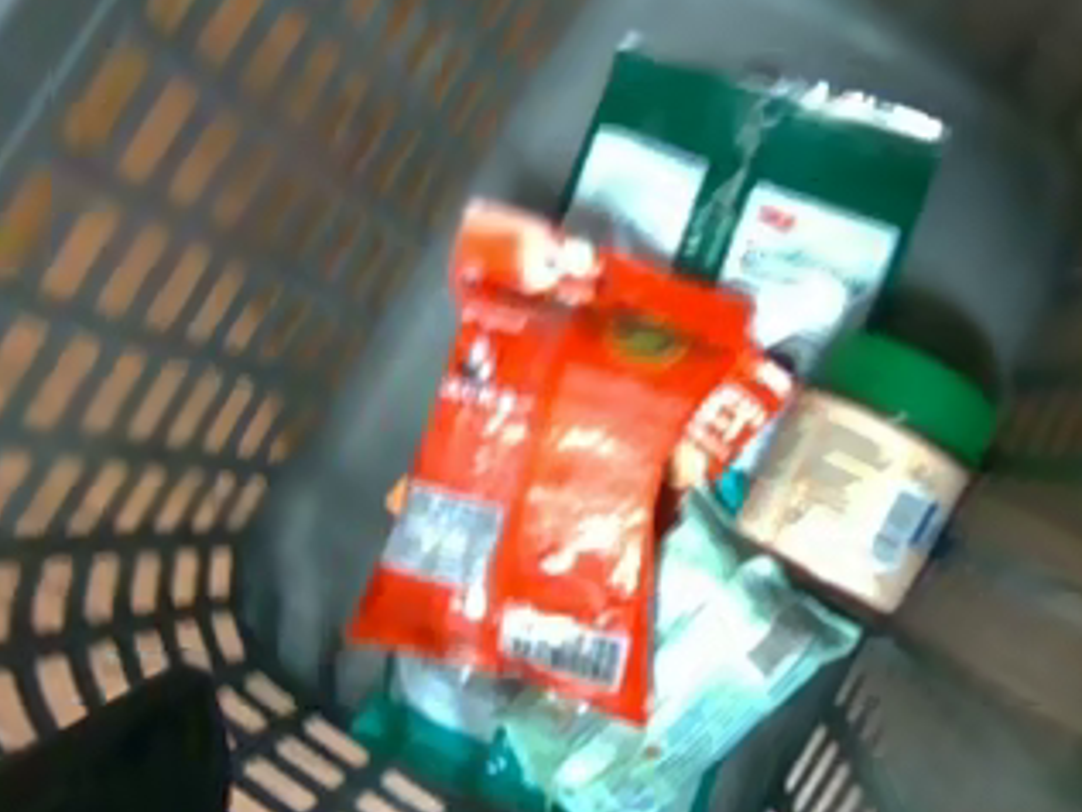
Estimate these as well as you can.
**Question:** Of the two upright gridlines in a rule-of-thirds overlay, which one, right or left, is more distant from the jar?
**Answer:** left

**Question:** Suppose two copies of the jar slid sideways at the same speed in opposite directions. Which way, left or right, is the one that exits the photo first going?
**Answer:** right

